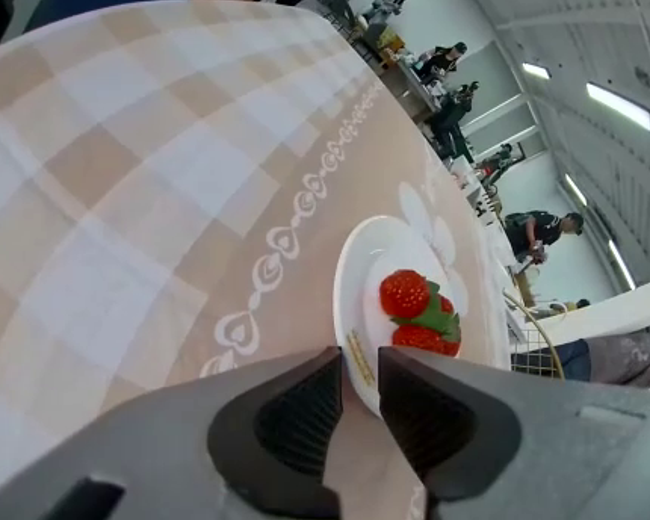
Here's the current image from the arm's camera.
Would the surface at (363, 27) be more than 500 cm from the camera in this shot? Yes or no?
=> No
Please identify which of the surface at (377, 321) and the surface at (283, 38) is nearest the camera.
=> The surface at (377, 321)
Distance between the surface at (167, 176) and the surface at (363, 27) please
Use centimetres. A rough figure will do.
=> 423 cm
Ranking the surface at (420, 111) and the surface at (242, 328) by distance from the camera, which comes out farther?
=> The surface at (420, 111)
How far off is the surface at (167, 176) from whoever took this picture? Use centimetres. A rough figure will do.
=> 9 cm
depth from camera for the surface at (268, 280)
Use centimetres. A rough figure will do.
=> 11 cm
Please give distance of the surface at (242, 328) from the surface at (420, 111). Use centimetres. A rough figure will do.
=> 337 cm
